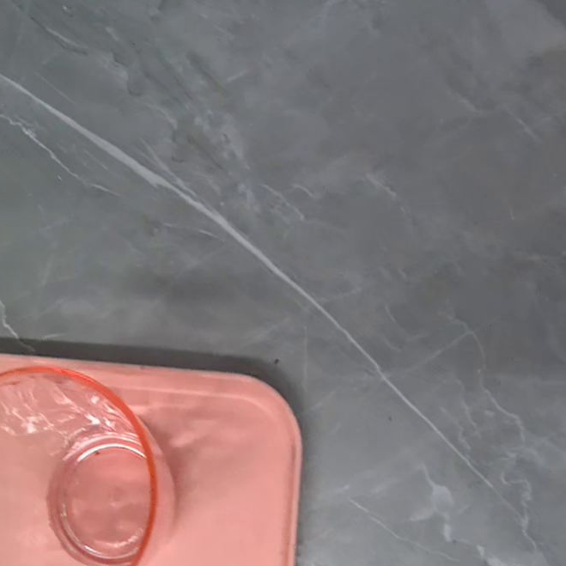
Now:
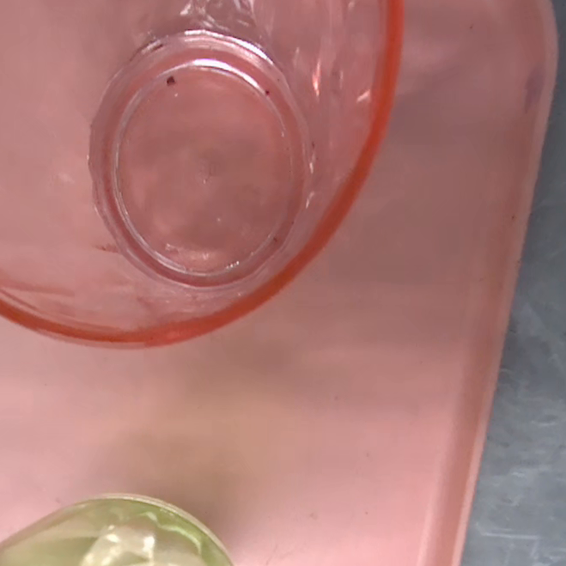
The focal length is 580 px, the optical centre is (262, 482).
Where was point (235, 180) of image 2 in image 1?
[131, 503]
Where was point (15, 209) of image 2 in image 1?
[1, 523]
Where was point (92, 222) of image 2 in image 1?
[46, 528]
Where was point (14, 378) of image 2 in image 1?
out of view
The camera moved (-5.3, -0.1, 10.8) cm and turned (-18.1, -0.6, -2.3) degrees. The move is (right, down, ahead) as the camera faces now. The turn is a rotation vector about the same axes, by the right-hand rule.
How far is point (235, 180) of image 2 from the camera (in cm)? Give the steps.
In image 1: (131, 503)
Lens distortion: small, but non-square pixels can throw off triangulation
Depth by eye ≈ 16.9 cm
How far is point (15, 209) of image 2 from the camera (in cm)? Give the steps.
In image 1: (1, 523)
Lens distortion: small, but non-square pixels can throw off triangulation
Depth by eye ≈ 17.3 cm
